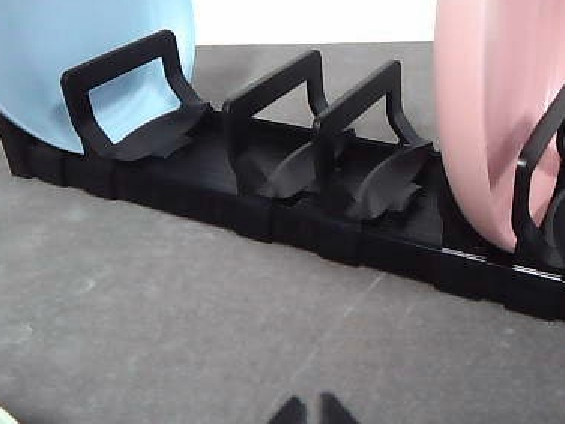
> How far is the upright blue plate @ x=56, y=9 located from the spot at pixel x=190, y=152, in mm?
About 124 millimetres apart.
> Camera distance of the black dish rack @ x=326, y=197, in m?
Depth: 0.362 metres.
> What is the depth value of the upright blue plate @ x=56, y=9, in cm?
Depth: 46.2 centimetres.
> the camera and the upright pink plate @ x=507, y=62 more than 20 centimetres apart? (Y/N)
Y
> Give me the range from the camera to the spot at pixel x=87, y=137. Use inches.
About 17.3 inches.
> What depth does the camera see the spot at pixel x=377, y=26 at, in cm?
Roughly 70.0 centimetres.
